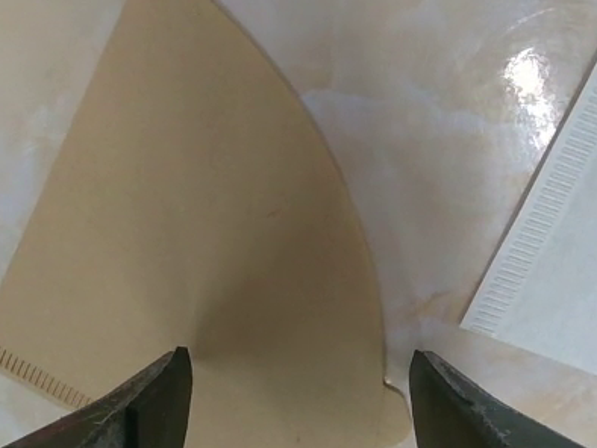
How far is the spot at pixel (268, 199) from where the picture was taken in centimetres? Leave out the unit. 14.3
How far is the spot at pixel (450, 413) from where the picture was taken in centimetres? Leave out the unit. 10.7
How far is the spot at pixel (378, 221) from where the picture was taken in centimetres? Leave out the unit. 14.1
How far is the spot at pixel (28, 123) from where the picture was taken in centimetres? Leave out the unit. 14.8
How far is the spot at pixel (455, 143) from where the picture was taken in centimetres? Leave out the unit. 13.4
